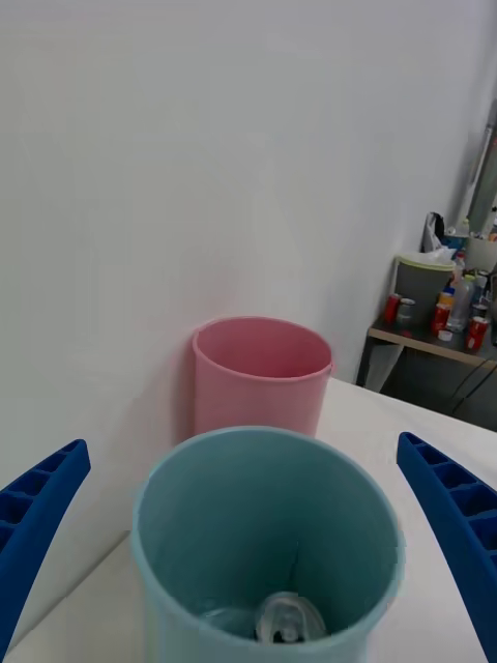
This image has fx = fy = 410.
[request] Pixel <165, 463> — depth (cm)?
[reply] 28.5
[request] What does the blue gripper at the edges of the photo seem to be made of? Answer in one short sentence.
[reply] It seems to be made of plastic or a rubbery material.
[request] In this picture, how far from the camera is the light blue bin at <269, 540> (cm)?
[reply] 36.7
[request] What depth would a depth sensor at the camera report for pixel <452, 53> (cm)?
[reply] 144.9
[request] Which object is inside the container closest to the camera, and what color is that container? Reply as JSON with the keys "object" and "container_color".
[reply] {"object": "clear, transparent item", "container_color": "light blue"}
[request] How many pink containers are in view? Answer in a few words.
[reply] One pink container.
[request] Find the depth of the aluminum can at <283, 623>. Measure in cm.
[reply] 36.1
